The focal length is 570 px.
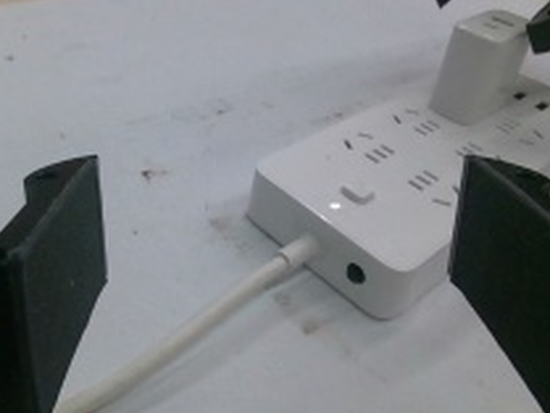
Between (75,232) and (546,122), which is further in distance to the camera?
(546,122)

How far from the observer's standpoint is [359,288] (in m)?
0.238

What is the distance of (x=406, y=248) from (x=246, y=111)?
158mm

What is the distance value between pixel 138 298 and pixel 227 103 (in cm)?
16.3

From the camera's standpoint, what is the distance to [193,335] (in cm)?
21.4

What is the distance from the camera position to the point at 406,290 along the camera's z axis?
23.2 cm

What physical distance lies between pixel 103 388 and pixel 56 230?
0.130 m

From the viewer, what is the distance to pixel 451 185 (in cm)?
27.1

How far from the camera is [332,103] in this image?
0.374m

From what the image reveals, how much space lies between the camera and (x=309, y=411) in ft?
0.676

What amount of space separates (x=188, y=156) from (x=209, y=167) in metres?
0.014

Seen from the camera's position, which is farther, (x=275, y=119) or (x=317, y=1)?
(x=317, y=1)

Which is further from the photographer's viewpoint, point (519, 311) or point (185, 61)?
point (185, 61)

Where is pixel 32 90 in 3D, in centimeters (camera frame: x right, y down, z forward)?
(-15.0, -7.2, 34.0)

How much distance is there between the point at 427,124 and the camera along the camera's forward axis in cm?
31.1

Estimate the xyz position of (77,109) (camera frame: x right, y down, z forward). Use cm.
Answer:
(-11.8, -5.8, 33.0)

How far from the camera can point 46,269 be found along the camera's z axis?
0.258ft

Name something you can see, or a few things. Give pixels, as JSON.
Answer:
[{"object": "round white cable", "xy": [198, 330]}]
